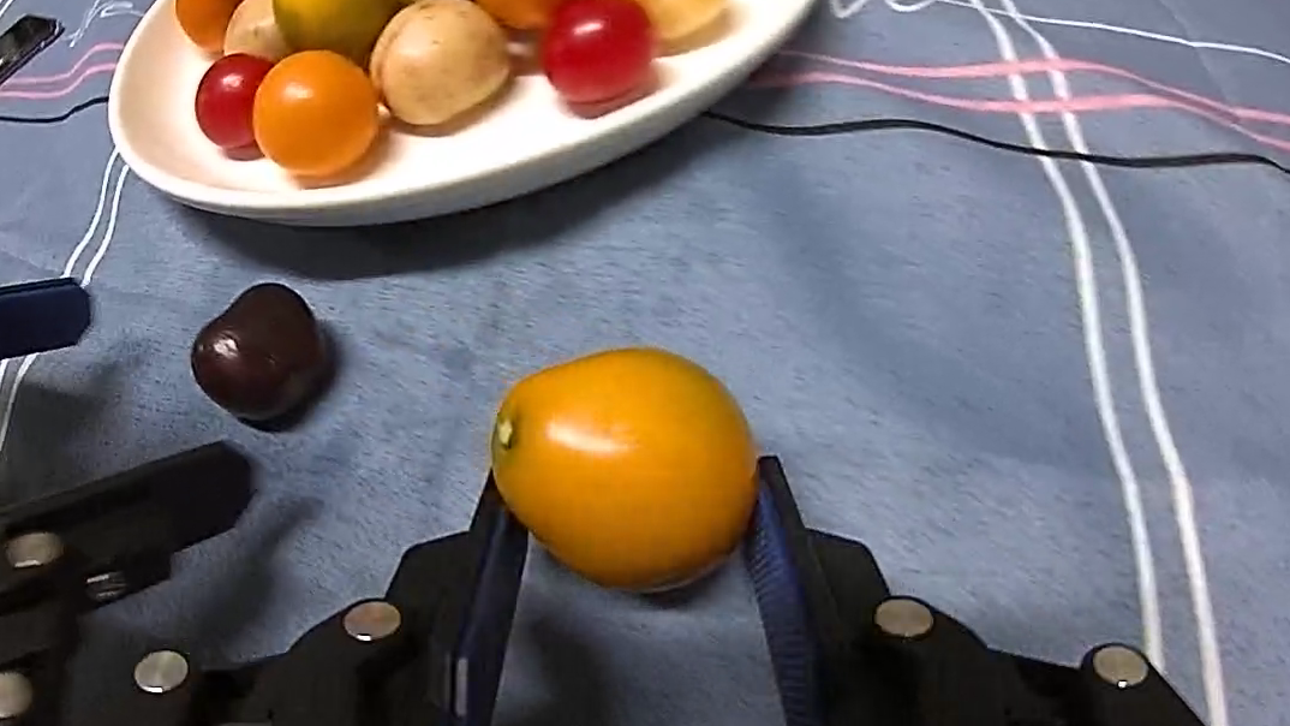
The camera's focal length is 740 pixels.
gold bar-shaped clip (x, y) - Gold bar-shaped clip not found.
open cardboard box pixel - Open cardboard box not visible.
the orange-yellow fruit at pixel (625, 463) est. width - 3.6 cm.
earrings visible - N.
